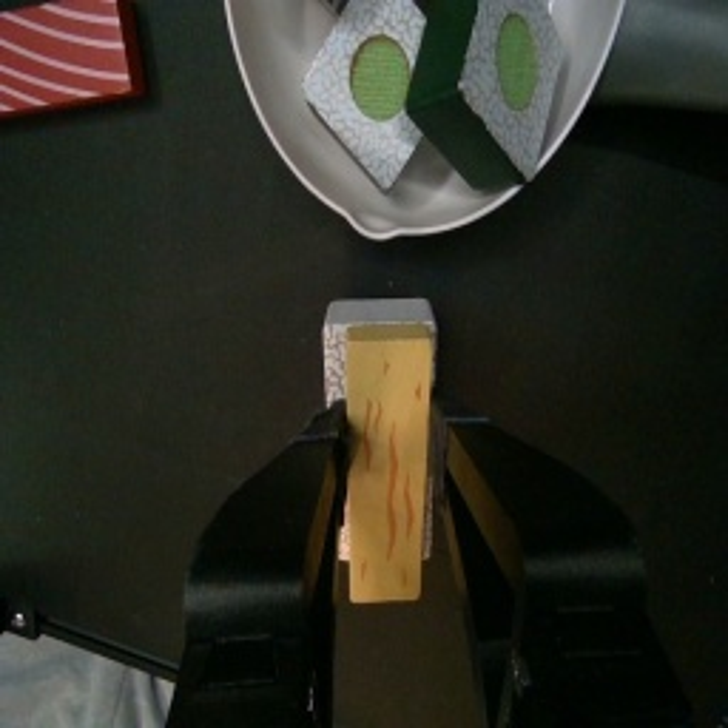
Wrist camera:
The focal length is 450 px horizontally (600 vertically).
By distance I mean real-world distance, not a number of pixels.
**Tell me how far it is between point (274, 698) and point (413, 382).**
Just about 7.8 centimetres.

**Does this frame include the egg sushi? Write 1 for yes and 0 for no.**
1

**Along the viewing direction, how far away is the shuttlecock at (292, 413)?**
This photo doesn't show any shuttlecock.

